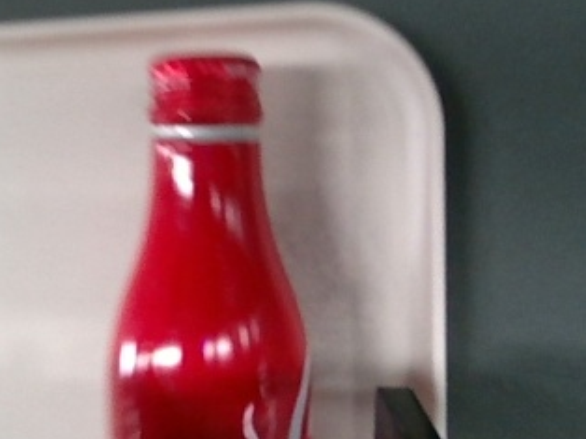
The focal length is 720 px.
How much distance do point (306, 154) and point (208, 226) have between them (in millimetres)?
41

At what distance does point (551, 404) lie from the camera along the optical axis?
0.211 meters

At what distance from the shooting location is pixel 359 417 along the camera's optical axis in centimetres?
21.5

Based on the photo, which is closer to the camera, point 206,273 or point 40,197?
point 206,273

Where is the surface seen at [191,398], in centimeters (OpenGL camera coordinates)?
(-2.5, -4.3, -17.6)

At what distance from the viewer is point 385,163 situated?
0.204 meters

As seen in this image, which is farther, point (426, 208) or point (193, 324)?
point (426, 208)

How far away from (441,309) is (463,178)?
0.036m

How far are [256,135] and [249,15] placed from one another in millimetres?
40

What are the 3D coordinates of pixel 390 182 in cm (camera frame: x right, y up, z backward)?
(2.7, 1.1, -20.5)

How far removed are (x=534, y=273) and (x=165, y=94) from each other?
11.1cm

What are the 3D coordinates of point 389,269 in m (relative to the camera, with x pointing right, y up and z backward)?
(0.026, -0.014, -0.207)

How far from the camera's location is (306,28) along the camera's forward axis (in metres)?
0.203

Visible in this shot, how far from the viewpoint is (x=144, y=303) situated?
183mm

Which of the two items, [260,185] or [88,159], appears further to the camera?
[88,159]

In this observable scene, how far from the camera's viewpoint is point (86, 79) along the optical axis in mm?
211

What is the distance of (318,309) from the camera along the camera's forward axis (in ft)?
0.695

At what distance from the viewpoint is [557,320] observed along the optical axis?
20.6 centimetres

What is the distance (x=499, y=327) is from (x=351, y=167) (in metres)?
0.060

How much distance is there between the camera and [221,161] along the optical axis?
7.10 inches

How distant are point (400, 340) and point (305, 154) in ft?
0.191
